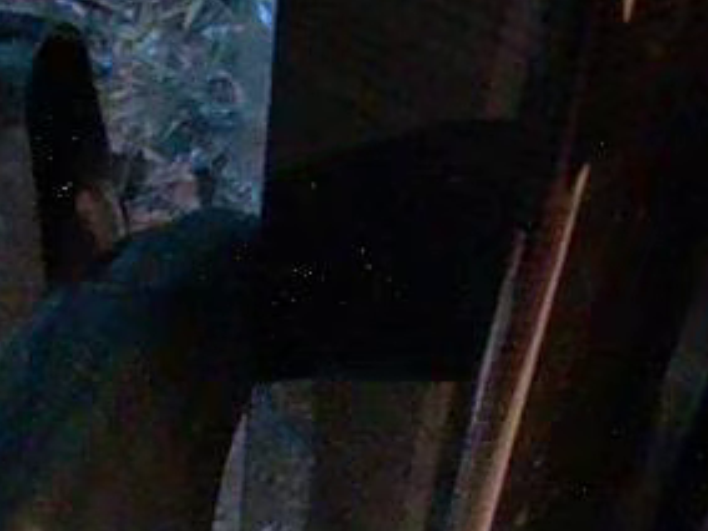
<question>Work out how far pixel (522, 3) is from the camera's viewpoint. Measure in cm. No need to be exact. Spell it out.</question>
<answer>seven centimetres</answer>
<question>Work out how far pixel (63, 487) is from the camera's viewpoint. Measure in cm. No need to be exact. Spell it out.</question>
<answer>seven centimetres</answer>
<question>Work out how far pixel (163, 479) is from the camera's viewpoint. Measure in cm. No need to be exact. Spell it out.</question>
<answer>eight centimetres</answer>
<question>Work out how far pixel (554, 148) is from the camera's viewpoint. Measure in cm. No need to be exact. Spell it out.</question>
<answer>eight centimetres</answer>
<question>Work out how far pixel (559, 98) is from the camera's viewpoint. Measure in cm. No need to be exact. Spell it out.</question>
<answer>eight centimetres</answer>
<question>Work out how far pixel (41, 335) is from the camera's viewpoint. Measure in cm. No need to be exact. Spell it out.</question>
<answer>eight centimetres</answer>
